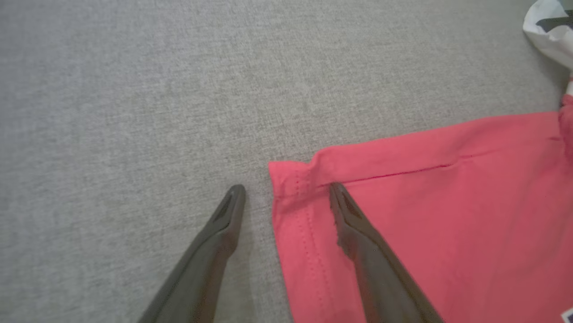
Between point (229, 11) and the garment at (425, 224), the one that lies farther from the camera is point (229, 11).
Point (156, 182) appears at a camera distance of 3.7 inches.
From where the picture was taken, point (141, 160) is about 3.8 inches away.
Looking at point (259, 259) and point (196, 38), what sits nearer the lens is point (259, 259).
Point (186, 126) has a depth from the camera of 4.1 inches.
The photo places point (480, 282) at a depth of 4.0 inches.
